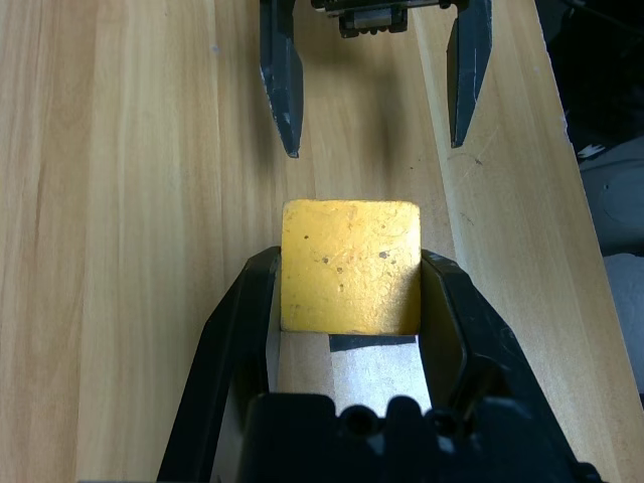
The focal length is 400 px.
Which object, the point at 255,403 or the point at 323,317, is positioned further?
the point at 323,317

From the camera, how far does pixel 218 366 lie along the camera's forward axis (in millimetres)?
75

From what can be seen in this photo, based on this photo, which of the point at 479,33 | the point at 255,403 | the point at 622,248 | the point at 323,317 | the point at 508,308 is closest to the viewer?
the point at 255,403

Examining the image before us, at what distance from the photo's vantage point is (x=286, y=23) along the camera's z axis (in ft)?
0.55

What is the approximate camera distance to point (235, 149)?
9.28 inches

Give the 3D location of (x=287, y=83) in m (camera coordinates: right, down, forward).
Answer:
(-0.015, -0.068, 0.168)

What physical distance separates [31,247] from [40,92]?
96 mm

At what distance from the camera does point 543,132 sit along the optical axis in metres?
0.25

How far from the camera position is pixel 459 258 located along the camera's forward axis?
0.23 meters

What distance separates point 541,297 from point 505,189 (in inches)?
2.65

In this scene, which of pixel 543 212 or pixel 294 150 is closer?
pixel 294 150

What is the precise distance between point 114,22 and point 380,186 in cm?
19.7

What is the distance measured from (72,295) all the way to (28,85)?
0.435 feet

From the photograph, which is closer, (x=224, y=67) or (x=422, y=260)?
(x=422, y=260)

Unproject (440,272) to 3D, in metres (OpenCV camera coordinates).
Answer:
(0.030, 0.007, 0.103)

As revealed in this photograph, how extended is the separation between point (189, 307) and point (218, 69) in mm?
146

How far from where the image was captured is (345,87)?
0.25 meters

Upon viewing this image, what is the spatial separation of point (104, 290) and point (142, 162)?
76mm

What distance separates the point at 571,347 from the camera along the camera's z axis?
0.738 feet

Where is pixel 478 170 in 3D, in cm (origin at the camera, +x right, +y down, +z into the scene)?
(9.6, -4.5, 24.4)

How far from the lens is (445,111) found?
0.25m

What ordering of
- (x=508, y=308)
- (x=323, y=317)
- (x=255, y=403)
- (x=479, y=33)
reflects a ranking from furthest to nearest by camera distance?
(x=508, y=308) → (x=479, y=33) → (x=323, y=317) → (x=255, y=403)

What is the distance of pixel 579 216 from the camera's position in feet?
0.80
